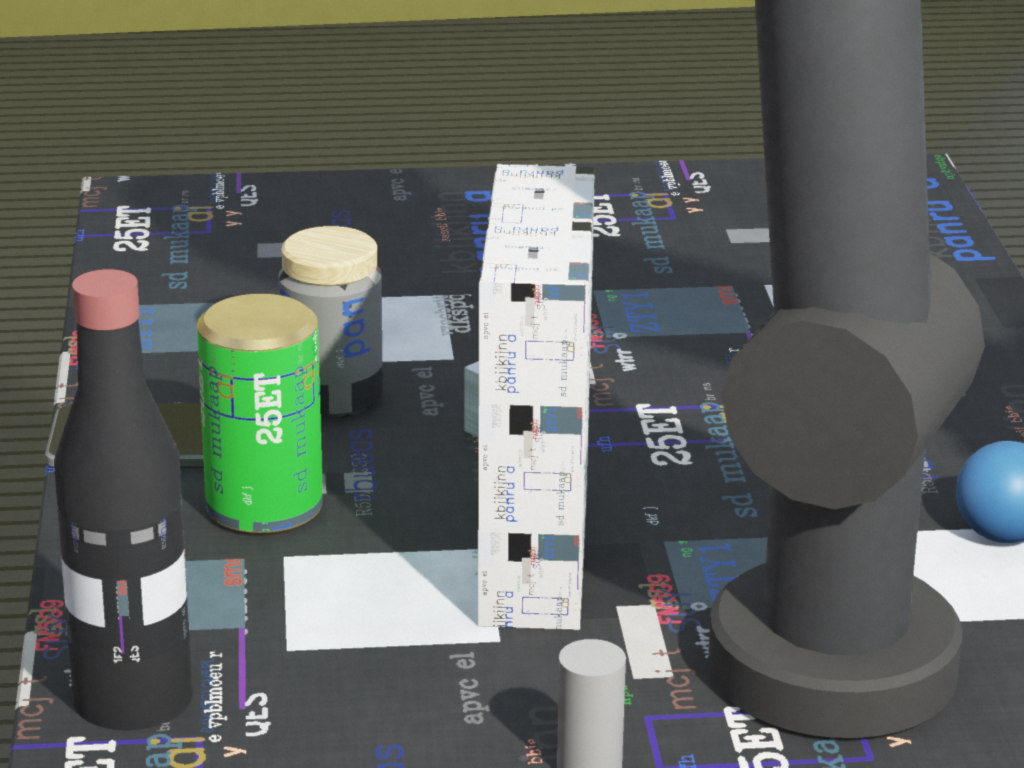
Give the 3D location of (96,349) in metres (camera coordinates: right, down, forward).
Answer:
(-0.194, -0.016, 1.237)

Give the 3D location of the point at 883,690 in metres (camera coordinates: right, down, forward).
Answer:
(0.182, 0.150, 1.299)

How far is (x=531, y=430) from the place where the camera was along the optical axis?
1.347m

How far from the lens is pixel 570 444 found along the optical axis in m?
1.350

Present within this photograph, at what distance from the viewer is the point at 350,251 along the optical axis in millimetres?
1575

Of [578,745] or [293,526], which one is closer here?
[578,745]

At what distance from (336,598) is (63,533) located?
0.642ft

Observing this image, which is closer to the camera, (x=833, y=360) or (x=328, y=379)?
(x=833, y=360)

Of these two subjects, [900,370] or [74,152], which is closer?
[900,370]

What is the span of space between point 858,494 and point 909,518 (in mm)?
57

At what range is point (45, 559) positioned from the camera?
57.49 inches

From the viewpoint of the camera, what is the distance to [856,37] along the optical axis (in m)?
1.180

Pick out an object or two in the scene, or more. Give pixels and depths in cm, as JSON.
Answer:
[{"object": "cylinder", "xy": [591, 705], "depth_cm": 125.7}, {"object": "bottle", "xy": [120, 523], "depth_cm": 126.2}]

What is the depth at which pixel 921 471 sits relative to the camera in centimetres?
129.4

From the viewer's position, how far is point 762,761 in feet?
4.259

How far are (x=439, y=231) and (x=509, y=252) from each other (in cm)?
52.0

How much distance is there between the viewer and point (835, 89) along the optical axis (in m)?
1.190

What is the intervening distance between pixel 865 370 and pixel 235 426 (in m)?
0.389
